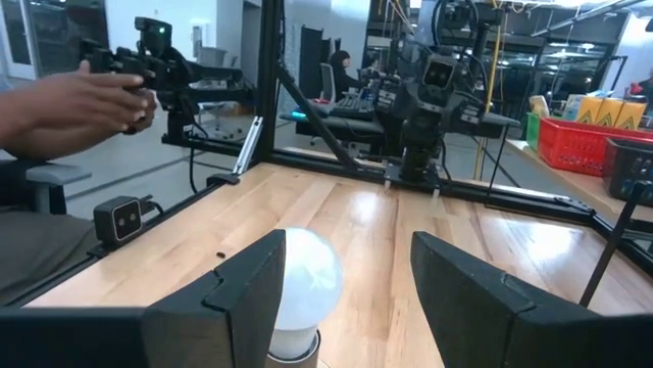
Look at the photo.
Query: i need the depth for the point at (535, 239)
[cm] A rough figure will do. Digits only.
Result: 58
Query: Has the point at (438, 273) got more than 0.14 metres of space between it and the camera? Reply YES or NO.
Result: NO
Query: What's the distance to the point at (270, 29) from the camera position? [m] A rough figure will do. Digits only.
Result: 0.71
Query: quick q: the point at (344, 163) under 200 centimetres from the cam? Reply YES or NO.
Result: YES
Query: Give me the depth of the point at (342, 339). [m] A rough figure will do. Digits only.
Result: 0.32
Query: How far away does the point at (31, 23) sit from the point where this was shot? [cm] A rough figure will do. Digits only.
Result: 286
